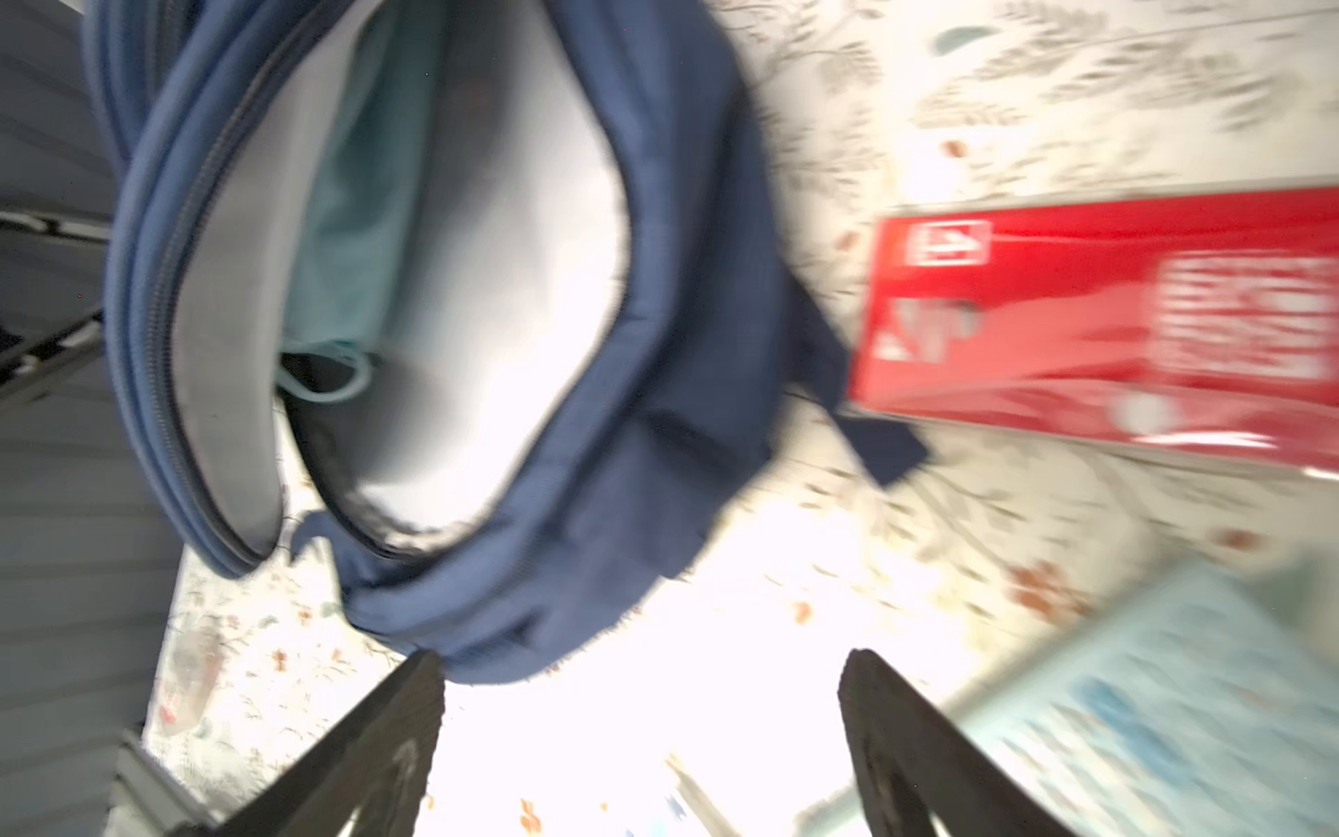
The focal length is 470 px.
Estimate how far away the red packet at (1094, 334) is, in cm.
15.1
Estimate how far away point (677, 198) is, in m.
0.144
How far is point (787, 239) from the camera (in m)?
0.225
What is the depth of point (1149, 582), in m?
0.146
